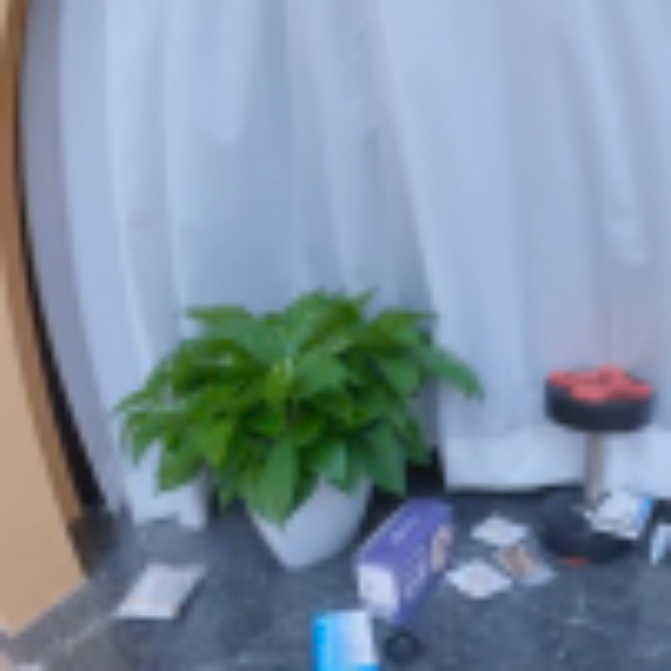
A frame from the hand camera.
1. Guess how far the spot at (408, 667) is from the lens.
Around 607 mm.
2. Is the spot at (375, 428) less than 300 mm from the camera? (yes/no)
no
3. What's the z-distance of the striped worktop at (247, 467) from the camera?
The camera can't see the striped worktop from here.
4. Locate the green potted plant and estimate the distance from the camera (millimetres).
(295, 401), 687 mm
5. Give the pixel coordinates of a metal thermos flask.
I don't see a metal thermos flask.
